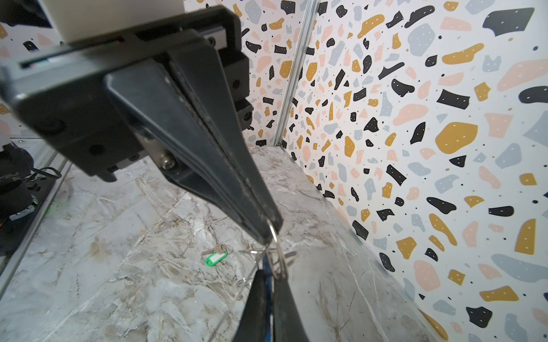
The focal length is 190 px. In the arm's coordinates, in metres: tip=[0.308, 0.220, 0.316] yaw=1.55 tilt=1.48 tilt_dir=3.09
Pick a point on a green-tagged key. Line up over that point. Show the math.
Green-tagged key: at (216, 256)
Where the gripper would land: below the picture
Gap right in the picture ≈ -0.034 m
Gap up in the picture ≈ 0.208 m
Picture right, in the arm's axes = (cos(yaw), sin(yaw)) = (cos(1.55), sin(1.55)) = (0.021, 1.000)
Picture up, in the arm's axes = (-sin(yaw), cos(yaw)) = (-1.000, 0.021)
Move = gap right · picture right + gap up · picture up = -0.034 · (0.021, 1.000) + 0.208 · (-1.000, 0.021) = (-0.209, -0.030) m
Target = tip + move = (0.308, 0.220) + (-0.209, -0.030) = (0.099, 0.190) m
Length of the move = √((-0.209)² + (-0.030)²) = 0.211 m
Lined up to begin with (within 0.02 m)? 0.211 ≥ 0.02, so no
